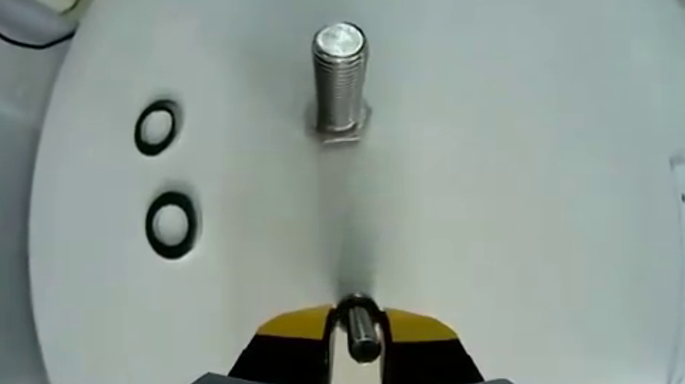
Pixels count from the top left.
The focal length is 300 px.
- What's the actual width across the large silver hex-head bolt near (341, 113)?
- Around 0.7 inches
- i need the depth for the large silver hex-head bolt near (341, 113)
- Around 5.0 inches
